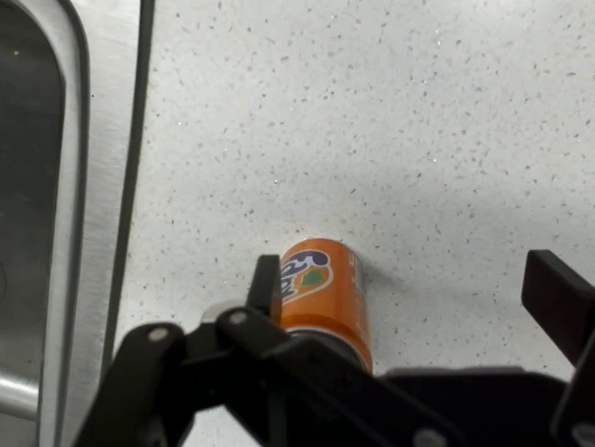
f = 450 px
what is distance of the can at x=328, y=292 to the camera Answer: 21.4 cm
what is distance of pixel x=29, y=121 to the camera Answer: 40.7 cm
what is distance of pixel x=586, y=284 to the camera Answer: 12.8 cm
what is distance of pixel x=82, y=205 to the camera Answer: 28.8 cm
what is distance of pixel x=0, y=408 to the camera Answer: 45.8 cm
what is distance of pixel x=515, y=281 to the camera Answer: 28.2 cm
